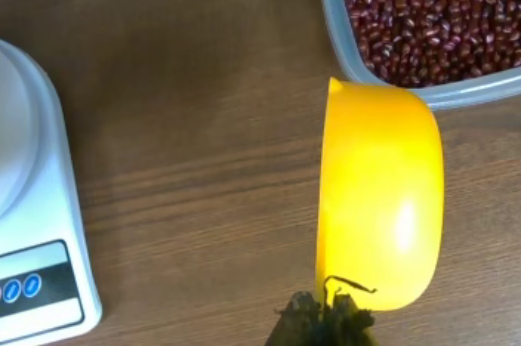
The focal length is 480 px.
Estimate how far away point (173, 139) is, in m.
0.333
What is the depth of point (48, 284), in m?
0.306
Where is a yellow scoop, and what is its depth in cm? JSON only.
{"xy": [382, 154], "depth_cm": 10.1}
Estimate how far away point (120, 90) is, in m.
0.342
